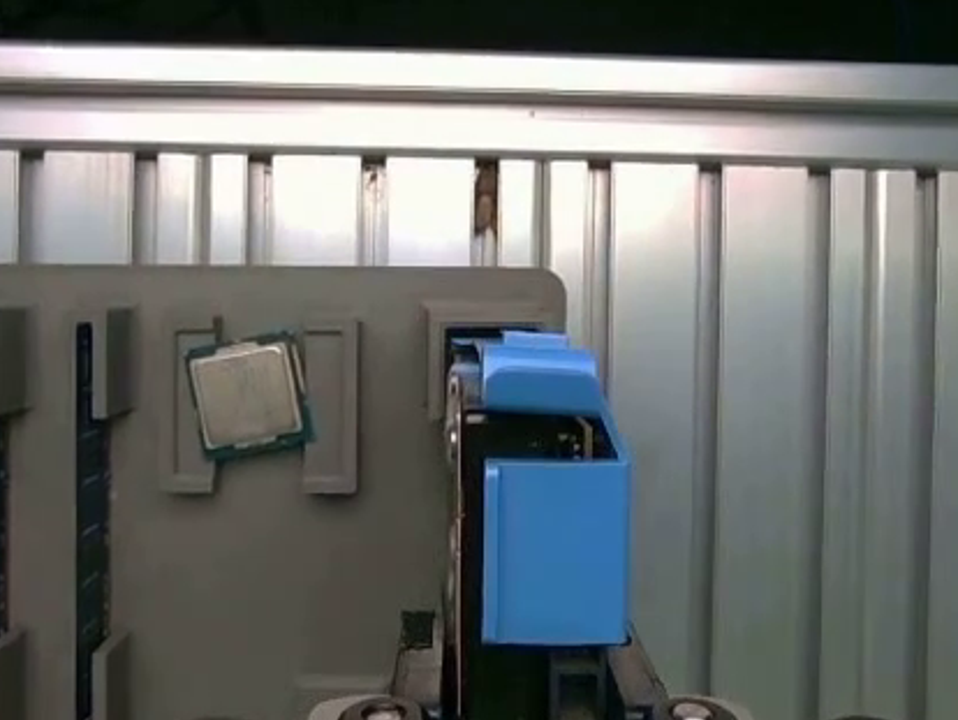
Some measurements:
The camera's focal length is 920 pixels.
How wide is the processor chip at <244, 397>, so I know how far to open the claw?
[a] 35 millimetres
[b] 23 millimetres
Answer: a
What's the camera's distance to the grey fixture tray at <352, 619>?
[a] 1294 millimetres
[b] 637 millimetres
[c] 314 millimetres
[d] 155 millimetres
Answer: c
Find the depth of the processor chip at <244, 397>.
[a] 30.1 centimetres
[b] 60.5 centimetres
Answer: a
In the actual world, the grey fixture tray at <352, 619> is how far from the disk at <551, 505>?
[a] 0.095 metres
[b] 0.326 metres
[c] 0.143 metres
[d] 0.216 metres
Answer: d
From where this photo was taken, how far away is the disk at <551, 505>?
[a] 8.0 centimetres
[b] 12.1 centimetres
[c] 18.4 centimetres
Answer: b
